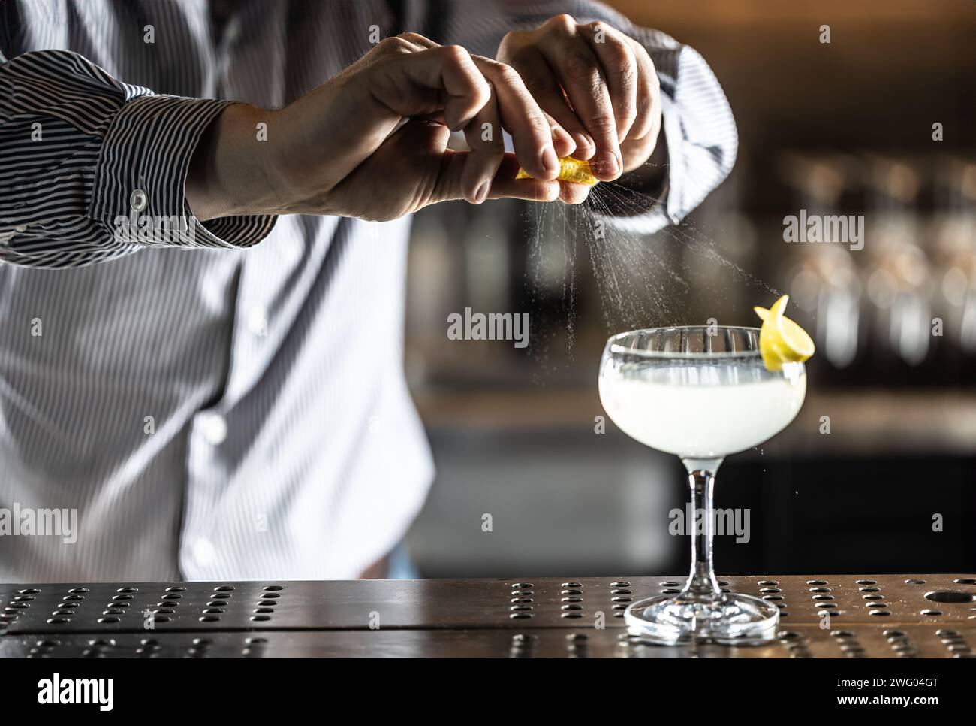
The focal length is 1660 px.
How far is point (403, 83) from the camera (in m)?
0.807
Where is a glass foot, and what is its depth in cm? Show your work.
Position in the image: (703, 619)
Edge pixels: (624, 618), (778, 619)
Apparent size = √((778 − 624)² + (619 − 618)²) = 154 px
True size ≈ 7.2 cm
Distance = focal length × true size / apparent size = 1660 × 7.2 / 154 = 77.6 cm
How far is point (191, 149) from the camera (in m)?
0.877
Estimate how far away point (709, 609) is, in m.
0.777
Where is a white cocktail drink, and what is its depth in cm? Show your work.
Position in the image: (702, 431)
Edge pixels: (699, 636), (711, 328)
Apparent size = √((711 − 699)² + (636 − 328)²) = 308 px
True size ≈ 14.2 cm
Distance = focal length × true size / apparent size = 1660 × 14.2 / 308 = 76.5 cm
